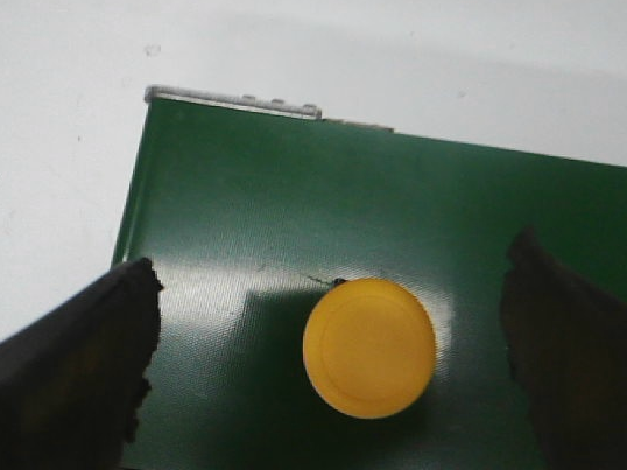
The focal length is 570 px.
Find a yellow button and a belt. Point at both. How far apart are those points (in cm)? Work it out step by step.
Yellow button: pixel (370, 346), depth ≈ 15.7 cm
Belt: pixel (307, 202), depth ≈ 24.3 cm
Difference across the image ≈ 4.0 cm
Depth difference = 24.3 − 15.7 = 8.6 cm
Total distance = √(difference across the image² + depth difference²) = √(4.0² + 8.6²) = 9.5 cm
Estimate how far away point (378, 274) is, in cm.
23.7
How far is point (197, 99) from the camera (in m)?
0.250
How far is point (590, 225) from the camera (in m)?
0.243
